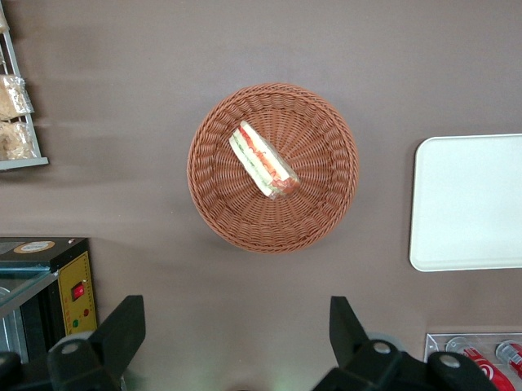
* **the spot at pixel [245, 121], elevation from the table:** 16 millimetres
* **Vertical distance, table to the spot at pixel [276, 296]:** 0 millimetres
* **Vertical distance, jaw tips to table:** 448 millimetres
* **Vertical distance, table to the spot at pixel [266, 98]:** 42 millimetres
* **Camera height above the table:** 596 millimetres
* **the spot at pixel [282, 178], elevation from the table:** 130 millimetres
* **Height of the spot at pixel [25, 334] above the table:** 133 millimetres
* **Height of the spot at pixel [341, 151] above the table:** 39 millimetres
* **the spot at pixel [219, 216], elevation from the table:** 36 millimetres
